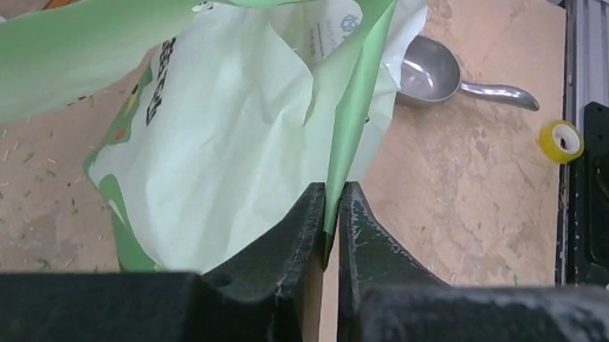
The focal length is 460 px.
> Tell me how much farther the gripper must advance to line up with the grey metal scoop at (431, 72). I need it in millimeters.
The grey metal scoop at (431, 72) is 296 mm ahead.
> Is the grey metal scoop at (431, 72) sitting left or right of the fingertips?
Confirmed: right.
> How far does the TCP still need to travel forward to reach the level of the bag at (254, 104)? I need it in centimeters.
5 cm forward.
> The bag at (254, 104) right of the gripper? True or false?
false
